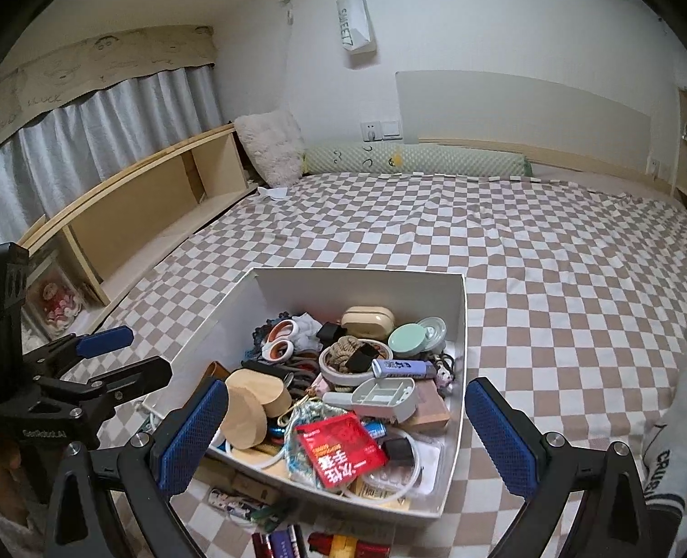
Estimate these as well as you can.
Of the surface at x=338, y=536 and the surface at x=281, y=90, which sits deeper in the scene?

That's the surface at x=281, y=90.

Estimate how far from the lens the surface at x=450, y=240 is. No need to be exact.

That's 0.57 m.

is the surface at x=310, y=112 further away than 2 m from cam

No

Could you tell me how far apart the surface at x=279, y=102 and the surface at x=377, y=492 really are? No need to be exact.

Roughly 1.38 m in a straight line.

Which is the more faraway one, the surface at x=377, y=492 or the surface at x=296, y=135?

The surface at x=296, y=135 sits farther back.

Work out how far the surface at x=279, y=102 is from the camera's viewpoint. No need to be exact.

The camera is 1.08 m from the surface at x=279, y=102.

